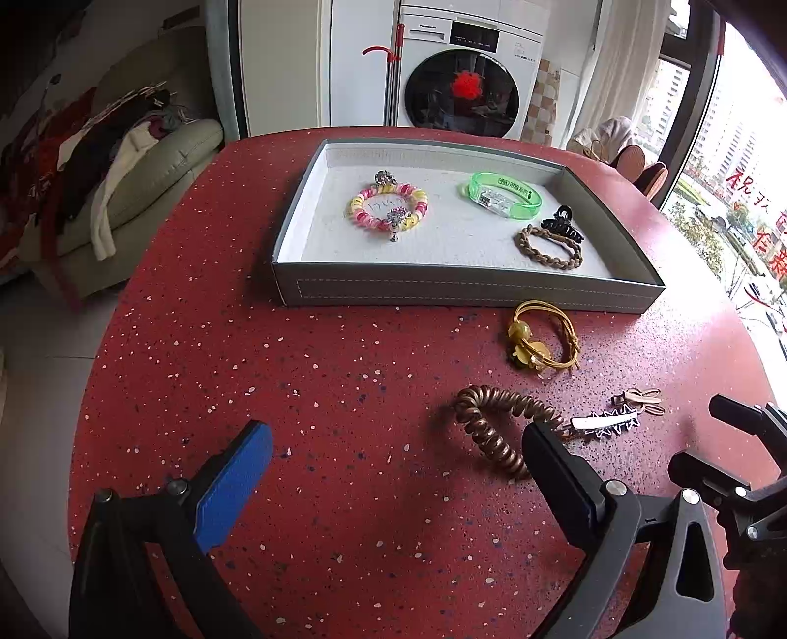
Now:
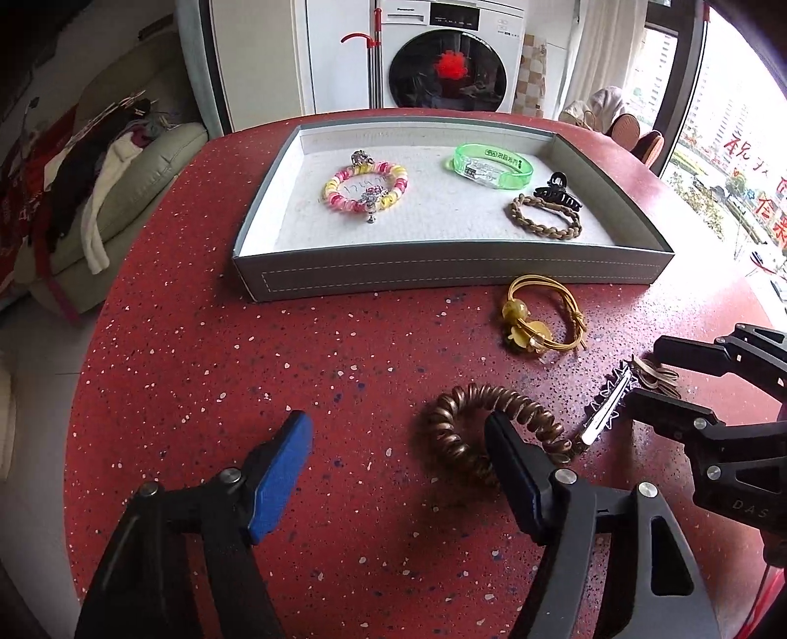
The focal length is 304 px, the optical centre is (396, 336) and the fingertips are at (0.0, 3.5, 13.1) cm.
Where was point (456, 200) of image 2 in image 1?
[470, 226]
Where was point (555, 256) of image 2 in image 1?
[557, 285]
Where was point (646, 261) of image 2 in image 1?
[639, 293]
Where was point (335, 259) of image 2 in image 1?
[363, 274]
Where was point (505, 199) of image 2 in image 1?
[515, 229]
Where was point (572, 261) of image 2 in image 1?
[572, 290]
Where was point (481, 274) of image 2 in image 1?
[491, 297]
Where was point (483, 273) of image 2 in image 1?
[493, 296]
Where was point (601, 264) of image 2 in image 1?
[597, 294]
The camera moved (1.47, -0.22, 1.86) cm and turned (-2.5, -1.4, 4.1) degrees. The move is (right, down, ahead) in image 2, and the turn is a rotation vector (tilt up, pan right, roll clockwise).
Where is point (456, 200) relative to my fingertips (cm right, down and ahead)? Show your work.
Match in image 1: (470, 226)
Lens distortion: too large to triangulate
Estimated depth ≈ 20.9 cm
Right of the camera ≈ 4.5 cm
Down from the camera ≈ -10.2 cm
From the fingertips = (right, down, depth) - fingertips = (4.5, -10.2, 20.9) - (0.0, 3.5, 13.1) = (4.5, -13.7, 7.8) cm
Between the fingers? no
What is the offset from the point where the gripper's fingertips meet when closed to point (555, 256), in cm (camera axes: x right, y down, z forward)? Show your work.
Match in image 1: (557, 285)
Lens distortion: too large to triangulate
Estimated depth ≈ 14.7 cm
Right of the camera ≈ 8.7 cm
Down from the camera ≈ -4.4 cm
From the fingertips = (right, down, depth) - fingertips = (8.7, -4.4, 14.7) - (0.0, 3.5, 13.1) = (8.7, -7.9, 1.6) cm
Between the fingers? no
